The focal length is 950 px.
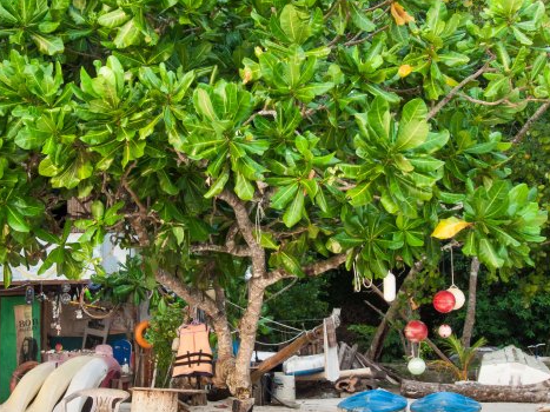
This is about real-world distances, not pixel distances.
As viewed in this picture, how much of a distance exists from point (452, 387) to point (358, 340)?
1001cm

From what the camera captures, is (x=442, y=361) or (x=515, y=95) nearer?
(x=515, y=95)

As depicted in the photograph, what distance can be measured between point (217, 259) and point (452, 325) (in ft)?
51.8

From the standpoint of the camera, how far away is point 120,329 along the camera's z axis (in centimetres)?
1530

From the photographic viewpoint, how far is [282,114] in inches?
261

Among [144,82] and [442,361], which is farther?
[442,361]

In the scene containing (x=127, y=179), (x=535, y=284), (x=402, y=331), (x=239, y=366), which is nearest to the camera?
(x=127, y=179)

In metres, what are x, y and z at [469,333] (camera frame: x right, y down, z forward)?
(3.90, 2.57, 19.27)

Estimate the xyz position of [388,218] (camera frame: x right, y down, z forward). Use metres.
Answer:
(0.88, 0.10, 7.49)

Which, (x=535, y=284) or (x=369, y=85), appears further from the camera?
(x=535, y=284)

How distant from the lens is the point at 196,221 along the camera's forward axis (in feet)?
25.9

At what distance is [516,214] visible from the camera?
7.01 meters

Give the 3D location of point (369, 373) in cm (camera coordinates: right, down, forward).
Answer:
(167, 298, 1697)

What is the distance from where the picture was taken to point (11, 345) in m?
15.8

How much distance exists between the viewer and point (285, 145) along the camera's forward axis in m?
6.74

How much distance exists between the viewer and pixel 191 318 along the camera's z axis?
11505 mm

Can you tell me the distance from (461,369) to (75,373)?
30.6 ft

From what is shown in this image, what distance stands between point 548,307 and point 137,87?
19718 mm

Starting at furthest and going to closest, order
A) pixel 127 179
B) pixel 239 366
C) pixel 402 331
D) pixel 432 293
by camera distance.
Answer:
pixel 402 331
pixel 432 293
pixel 239 366
pixel 127 179

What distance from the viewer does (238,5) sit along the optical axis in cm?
806

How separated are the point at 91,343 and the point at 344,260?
27.1 feet

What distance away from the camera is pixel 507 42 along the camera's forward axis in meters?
8.06

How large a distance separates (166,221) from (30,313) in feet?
28.4
